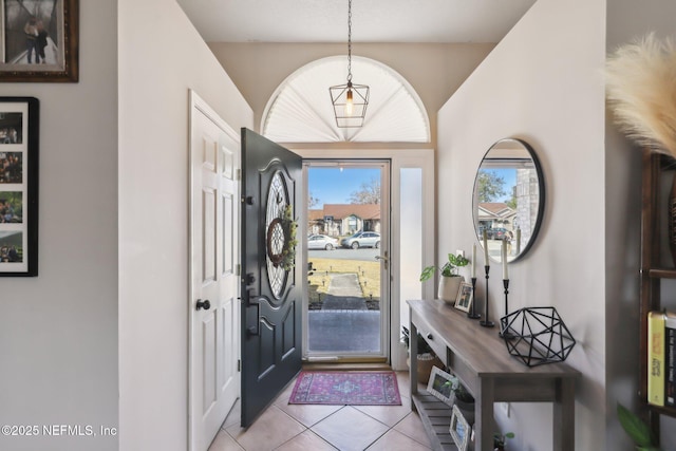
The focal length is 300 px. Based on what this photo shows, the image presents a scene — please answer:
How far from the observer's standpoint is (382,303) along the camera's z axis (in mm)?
3018

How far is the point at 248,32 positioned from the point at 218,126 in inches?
48.1

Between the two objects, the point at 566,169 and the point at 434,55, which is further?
the point at 434,55

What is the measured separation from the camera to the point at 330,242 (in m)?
3.03

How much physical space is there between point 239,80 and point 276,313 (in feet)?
7.12

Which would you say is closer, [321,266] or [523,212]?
[523,212]

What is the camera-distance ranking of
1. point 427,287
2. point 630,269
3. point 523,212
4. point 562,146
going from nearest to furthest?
point 630,269
point 562,146
point 523,212
point 427,287

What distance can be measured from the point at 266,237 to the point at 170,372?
1.09 meters

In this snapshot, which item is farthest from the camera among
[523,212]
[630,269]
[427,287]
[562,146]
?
[427,287]

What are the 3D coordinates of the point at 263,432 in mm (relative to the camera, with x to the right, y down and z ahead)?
(-506, 1406, 2033)

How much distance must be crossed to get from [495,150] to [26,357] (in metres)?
2.38

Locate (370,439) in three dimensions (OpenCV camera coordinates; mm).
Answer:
(211, 1408, 1966)

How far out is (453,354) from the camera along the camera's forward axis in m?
1.58

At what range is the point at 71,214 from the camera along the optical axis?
1.11 m

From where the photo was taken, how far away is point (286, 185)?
8.52 ft

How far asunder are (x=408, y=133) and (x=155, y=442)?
2.85 metres

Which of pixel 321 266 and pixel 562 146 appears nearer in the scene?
pixel 562 146

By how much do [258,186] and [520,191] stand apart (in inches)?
65.2

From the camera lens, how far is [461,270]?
2.33 m

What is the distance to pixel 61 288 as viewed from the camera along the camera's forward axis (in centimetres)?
111

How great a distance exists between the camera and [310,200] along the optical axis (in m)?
3.00

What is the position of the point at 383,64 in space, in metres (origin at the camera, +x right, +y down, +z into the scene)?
(0.44, -1.53, 2.85)

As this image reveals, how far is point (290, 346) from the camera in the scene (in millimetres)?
2645
